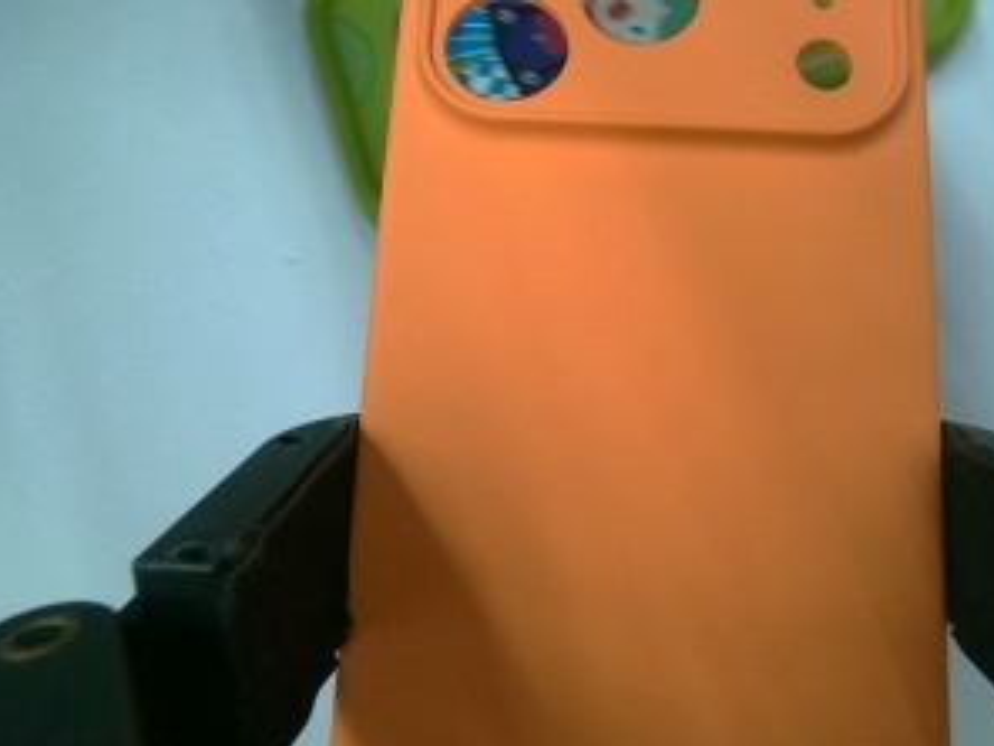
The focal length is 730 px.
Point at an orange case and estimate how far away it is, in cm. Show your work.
Pixel: (653, 619)
Edges: (364, 403), (935, 403)
Apparent size = 935 − 364 = 571 px
Physical size ≈ 6.5 cm
Distance = focal length × physical size / apparent size = 730 × 6.5 / 571 = 8.3 cm
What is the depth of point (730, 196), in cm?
8.7
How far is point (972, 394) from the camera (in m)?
0.16
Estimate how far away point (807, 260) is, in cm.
8.5
